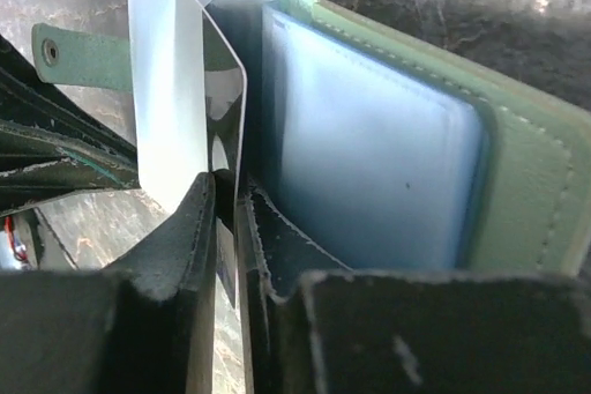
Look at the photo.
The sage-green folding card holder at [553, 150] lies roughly 3.6 inches from the fingertips.
